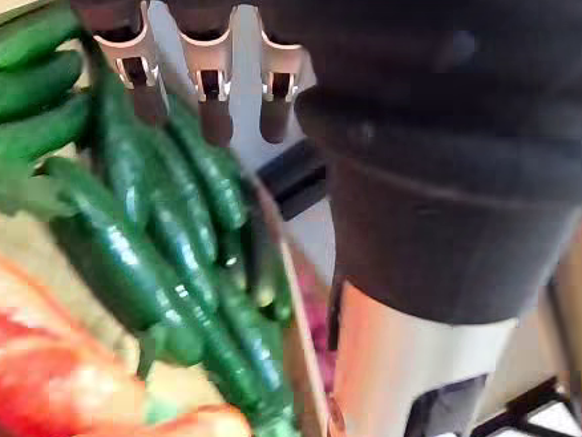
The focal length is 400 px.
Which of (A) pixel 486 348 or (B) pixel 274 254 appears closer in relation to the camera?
(A) pixel 486 348

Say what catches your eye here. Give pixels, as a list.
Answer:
- cucumbers (137, 245)

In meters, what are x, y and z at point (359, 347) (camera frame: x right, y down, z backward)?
(0.014, 0.027, -0.086)

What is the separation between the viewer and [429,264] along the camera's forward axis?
0.066 metres

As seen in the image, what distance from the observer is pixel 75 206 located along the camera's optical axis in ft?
0.784

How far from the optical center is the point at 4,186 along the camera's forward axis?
0.199 metres

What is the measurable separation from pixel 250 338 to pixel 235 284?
5.2cm

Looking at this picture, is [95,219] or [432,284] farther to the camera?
[95,219]

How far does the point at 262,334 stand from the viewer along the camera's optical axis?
370 millimetres

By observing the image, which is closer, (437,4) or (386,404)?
(437,4)

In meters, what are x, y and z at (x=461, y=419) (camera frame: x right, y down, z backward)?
(0.036, 0.042, -0.088)

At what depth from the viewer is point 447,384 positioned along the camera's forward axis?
0.081 m

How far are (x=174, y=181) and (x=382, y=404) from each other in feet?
0.992

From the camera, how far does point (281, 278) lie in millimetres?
440

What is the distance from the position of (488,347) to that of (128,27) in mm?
133

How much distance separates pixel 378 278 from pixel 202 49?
0.395 feet

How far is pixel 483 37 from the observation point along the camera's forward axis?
4.4cm

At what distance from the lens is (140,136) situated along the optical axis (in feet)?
1.054
